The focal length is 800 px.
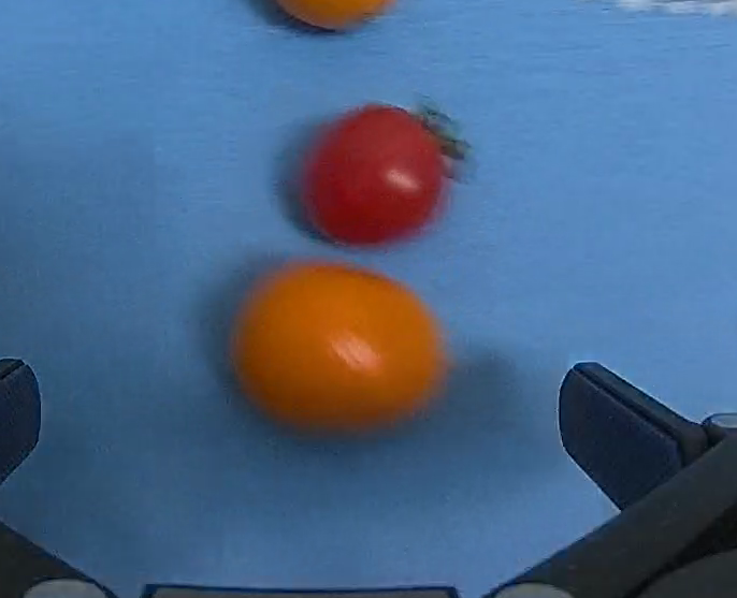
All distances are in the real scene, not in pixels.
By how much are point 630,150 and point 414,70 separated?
0.060 m

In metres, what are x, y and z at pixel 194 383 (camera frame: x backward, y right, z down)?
(-0.167, -0.036, 0.018)

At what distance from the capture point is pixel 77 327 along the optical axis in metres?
0.165

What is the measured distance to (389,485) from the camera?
16.8 cm

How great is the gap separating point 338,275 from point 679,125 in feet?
0.365

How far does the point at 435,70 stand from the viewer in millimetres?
194

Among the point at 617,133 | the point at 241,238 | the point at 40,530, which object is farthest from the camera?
the point at 617,133

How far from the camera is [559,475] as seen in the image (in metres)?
0.174

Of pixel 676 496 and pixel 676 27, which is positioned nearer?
pixel 676 496

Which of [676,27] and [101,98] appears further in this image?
[676,27]

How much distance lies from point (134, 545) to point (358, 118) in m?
0.102

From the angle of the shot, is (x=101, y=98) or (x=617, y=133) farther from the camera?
(x=617, y=133)

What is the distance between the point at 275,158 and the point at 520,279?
0.063 metres

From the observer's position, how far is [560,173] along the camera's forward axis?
0.192 m

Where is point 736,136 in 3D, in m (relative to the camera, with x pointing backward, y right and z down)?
(-0.205, 0.104, -0.042)

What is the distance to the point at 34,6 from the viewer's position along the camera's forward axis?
0.179m

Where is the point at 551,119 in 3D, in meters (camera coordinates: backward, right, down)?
(-0.196, 0.047, -0.044)

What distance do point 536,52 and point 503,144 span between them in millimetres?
30

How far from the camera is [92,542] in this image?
155mm

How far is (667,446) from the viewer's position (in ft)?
0.345

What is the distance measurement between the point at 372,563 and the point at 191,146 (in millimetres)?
101

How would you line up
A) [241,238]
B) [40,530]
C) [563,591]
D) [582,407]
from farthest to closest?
1. [241,238]
2. [40,530]
3. [582,407]
4. [563,591]

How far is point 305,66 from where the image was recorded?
188mm
